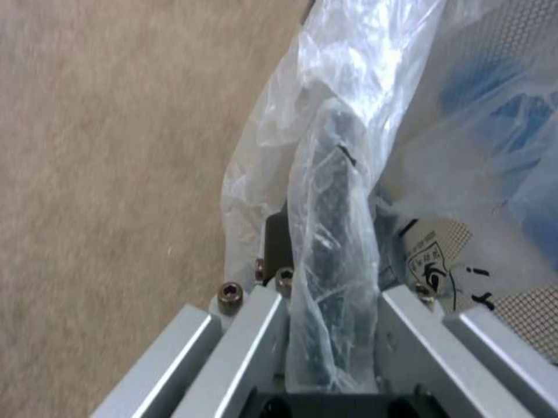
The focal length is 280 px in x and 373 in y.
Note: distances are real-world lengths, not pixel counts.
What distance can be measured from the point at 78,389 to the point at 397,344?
0.355 meters

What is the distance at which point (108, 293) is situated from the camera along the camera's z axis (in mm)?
325

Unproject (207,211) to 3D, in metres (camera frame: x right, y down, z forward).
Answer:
(-0.091, 0.000, 0.364)

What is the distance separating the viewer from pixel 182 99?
1.261ft

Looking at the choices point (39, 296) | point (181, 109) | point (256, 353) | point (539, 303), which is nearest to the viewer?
point (256, 353)

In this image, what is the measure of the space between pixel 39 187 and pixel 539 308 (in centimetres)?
48.1

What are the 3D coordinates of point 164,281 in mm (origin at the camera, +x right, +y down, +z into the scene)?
(-137, 63, 338)

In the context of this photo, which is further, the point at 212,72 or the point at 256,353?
the point at 212,72

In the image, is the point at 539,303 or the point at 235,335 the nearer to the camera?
the point at 235,335

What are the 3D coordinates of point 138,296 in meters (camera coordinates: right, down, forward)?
(-0.164, 0.075, 0.330)

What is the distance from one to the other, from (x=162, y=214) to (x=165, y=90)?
12.9cm

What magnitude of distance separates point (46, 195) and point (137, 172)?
0.101m

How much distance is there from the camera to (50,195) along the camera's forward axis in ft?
1.084

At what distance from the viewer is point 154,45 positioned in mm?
385

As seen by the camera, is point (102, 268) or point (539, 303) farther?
point (102, 268)

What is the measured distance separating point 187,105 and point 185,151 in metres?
0.050

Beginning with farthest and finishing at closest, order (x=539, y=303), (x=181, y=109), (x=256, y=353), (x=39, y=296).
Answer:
(x=181, y=109)
(x=39, y=296)
(x=539, y=303)
(x=256, y=353)

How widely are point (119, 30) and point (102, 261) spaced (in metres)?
0.232

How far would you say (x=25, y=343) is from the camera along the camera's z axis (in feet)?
0.983

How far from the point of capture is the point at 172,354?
70 mm

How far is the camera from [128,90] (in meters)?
0.370

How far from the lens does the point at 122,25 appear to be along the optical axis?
0.379m

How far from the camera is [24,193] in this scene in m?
0.324
